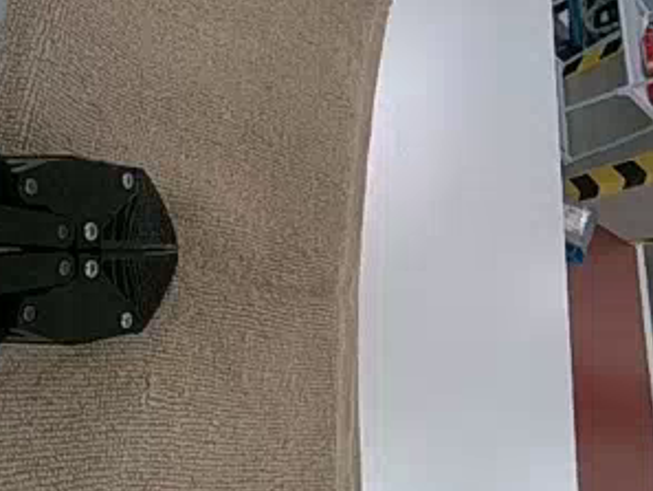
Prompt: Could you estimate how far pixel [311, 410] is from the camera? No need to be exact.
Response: Around 9in.

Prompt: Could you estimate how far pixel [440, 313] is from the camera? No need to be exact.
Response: Around 12in.

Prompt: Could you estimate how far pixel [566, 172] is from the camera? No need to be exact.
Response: Around 85in.

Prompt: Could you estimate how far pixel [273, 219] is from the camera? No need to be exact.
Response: Around 10in.

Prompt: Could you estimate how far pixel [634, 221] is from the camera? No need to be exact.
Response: Around 90in.

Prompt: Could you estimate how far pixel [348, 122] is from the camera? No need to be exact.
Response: Around 11in.

